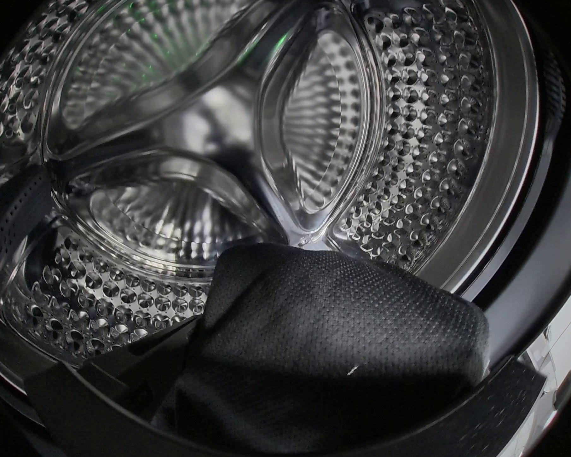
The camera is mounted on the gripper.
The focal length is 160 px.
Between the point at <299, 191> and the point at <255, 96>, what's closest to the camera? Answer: The point at <255, 96>
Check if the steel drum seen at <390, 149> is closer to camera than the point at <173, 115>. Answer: No
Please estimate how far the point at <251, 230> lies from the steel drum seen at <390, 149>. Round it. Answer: Approx. 11 inches
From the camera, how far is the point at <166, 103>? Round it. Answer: Approx. 4 inches
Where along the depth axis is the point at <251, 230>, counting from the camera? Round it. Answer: Approx. 10 inches
